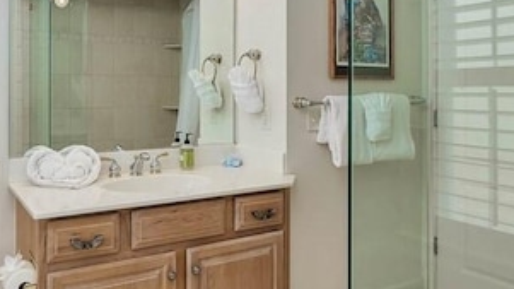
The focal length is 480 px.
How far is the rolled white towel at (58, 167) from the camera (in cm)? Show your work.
Endpoints: (24, 166), (102, 166)
True size: about 31.9 cm
Apparent size = 102 - 24 = 78 px
Distance = focal length * true size / apparent size = 480 * 31.9 / 78 = 196.3 cm
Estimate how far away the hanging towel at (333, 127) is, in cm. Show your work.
Endpoints: (335, 95), (335, 167)
True size: about 34.0 cm
Apparent size = 167 - 95 = 72 px
Distance = focal length * true size / apparent size = 480 * 34.0 / 72 = 226.7 cm
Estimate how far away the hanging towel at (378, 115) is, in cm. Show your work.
Endpoints: (375, 93), (382, 142)
True size: about 17.9 cm
Apparent size = sqrt((382 - 375)^2 + (142 - 93)^2) = 49 px
Distance = focal length * true size / apparent size = 480 * 17.9 / 49 = 175.3 cm
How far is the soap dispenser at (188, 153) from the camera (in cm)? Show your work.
Endpoints: (187, 132), (187, 170)
True size: about 18.6 cm
Apparent size = 170 - 132 = 38 px
Distance = focal length * true size / apparent size = 480 * 18.6 / 38 = 234.9 cm
